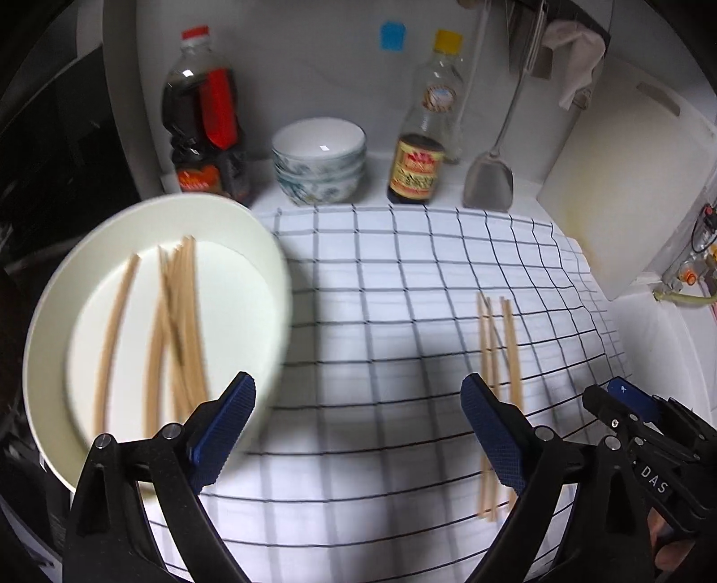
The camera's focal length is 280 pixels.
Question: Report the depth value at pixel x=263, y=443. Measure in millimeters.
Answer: The camera is 186 millimeters from pixel x=263, y=443.

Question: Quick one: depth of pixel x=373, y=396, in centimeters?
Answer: Around 22.1 centimeters.

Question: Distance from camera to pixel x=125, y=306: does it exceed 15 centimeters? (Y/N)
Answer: Y

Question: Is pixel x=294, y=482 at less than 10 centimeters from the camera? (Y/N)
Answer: N

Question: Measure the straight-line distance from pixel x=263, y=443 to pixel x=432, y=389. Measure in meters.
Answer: Straight line: 0.150 meters.

